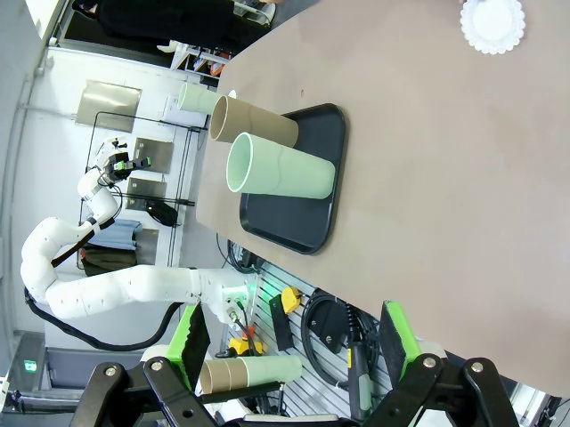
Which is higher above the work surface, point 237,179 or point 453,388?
point 453,388
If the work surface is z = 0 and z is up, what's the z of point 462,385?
about 9.4 inches
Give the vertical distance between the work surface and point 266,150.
about 5.5 inches
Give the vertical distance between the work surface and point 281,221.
about 0.0 inches
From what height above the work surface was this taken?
about 13.3 inches
